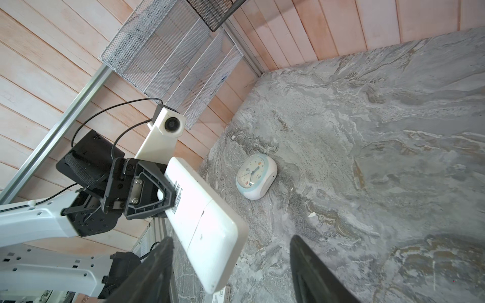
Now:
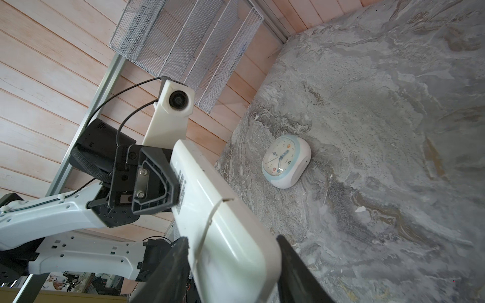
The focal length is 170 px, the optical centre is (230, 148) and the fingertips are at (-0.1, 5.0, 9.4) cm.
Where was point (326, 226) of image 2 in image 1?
[287, 230]
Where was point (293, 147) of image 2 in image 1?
[262, 164]
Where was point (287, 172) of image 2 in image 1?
[257, 185]
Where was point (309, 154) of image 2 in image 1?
[275, 170]
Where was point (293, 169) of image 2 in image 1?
[262, 183]
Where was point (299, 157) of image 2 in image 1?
[267, 172]
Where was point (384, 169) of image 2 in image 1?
[328, 183]
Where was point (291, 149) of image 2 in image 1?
[261, 166]
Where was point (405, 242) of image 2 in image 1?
[340, 237]
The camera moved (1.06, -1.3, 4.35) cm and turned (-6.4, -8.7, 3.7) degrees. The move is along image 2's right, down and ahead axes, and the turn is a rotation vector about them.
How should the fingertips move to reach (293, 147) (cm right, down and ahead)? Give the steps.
In image 1: (262, 164)
Lens distortion: small
Without the rotation = (262, 164) rotated by (6.4, 8.7, -3.7) degrees = (290, 142)
Shift in y = 142 - 147 = -5 px, too small to triangulate
Depth ≈ 32.6 cm
Right of the camera = (x - centre x) * depth / focal length = (293 - 230) * 32.6 / 170 = 12.1 cm
Down from the camera = (y - centre y) * depth / focal length = (147 - 148) * 32.6 / 170 = -0.2 cm
Offset = (right, down, depth) - fingertips = (12.1, -0.2, 32.6) - (-0.1, 5.0, 9.4) = (12.2, -5.2, 23.2) cm
Is that point where the fingertips would close? no
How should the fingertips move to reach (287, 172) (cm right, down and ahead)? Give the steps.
In image 1: (257, 185)
Lens distortion: small
Without the rotation = (257, 185) rotated by (6.4, 8.7, -3.7) degrees = (285, 164)
Shift in y = 164 - 172 = -8 px, too small to triangulate
Depth ≈ 31.5 cm
Right of the camera ≈ 10.5 cm
Down from the camera ≈ 4.3 cm
Offset = (right, down, depth) - fingertips = (10.5, 4.3, 31.5) - (-0.1, 5.0, 9.4) = (10.6, -0.7, 22.1) cm
Is that point where the fingertips would close? no
